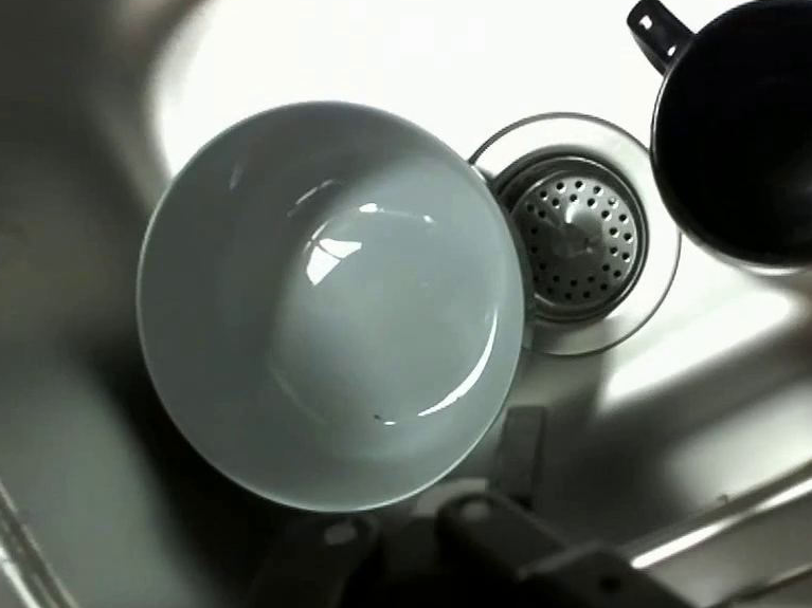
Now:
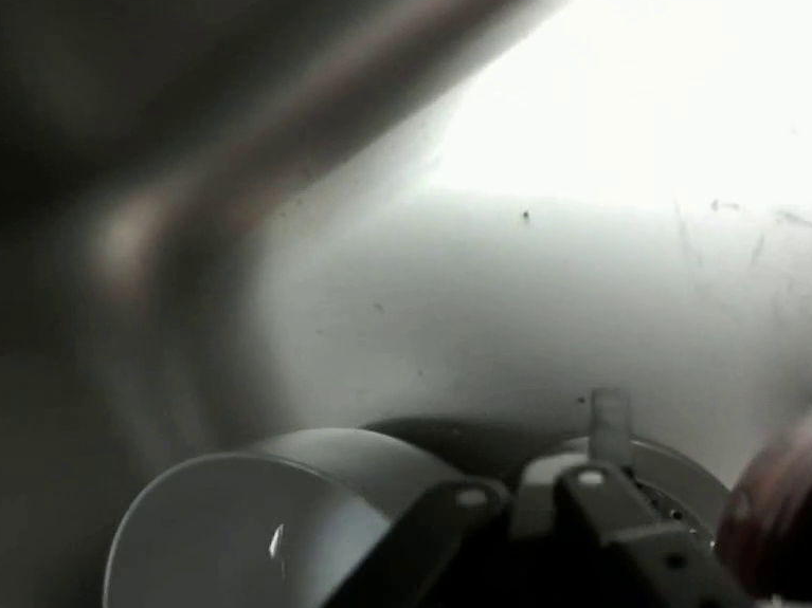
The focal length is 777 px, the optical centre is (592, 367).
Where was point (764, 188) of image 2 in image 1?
out of view
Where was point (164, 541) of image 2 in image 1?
[185, 228]
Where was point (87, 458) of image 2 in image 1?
[84, 208]
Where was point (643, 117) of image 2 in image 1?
out of view
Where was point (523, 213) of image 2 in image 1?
out of view
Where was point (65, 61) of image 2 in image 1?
out of view
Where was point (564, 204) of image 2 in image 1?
out of view
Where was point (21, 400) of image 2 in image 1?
[30, 147]
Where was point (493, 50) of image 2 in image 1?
out of view
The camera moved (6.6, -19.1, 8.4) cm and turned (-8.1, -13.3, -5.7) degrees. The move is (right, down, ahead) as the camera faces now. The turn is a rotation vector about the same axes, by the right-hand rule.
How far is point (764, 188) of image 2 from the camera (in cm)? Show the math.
In image 1: out of view, so can't triangulate
Depth ≈ 22.5 cm
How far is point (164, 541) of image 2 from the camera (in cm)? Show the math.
In image 1: (185, 228)
Lens distortion: small
With the camera's turn undone = (185, 228) rotated by (8.1, 13.3, 5.7) degrees = (403, 98)
Shift in y = 98 - 541 = -443 px
Pixels from centre = 98 - 367 = -269 px
Depth = (focal length * move down - pixels from centre * move ahead) / shift = (777 * (-19.1) - (-269) * 8.4) / (-443) = (-14840.7 - (-2259.6)) / (-443) = -12581.1 / (-443) = 28.4 cm
